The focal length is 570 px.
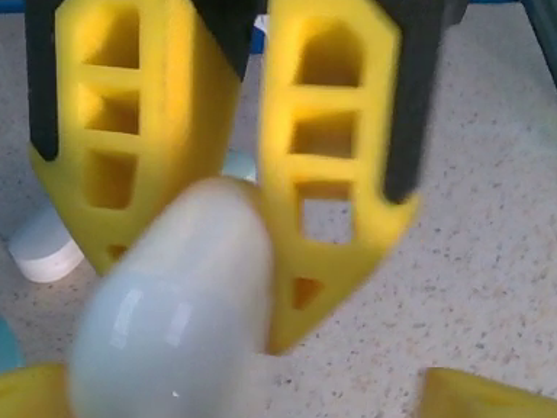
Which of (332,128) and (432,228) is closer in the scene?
(332,128)

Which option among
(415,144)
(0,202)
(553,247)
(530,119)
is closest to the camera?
(415,144)

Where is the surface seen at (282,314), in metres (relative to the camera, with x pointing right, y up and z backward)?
(0.000, -0.017, -0.094)

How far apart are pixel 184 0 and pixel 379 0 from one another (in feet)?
0.105

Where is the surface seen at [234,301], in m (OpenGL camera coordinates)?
(-0.006, -0.012, -0.071)

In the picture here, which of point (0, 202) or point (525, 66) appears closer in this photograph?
point (0, 202)

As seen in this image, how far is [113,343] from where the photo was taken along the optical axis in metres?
0.061

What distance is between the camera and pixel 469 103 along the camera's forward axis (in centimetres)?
44.9

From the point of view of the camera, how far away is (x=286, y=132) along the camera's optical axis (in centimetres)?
8.5

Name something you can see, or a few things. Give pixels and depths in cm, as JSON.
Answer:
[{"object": "table", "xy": [496, 280], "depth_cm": 31.4}]

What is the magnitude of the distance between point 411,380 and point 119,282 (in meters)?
0.231

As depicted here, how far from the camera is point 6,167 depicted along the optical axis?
42.8 cm

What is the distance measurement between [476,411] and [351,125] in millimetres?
43

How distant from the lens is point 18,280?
33.5 cm

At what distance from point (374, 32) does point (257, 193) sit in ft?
0.099

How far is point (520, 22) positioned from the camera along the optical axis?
55.4cm

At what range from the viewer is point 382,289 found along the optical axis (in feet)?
1.030

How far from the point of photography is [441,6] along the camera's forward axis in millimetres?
78
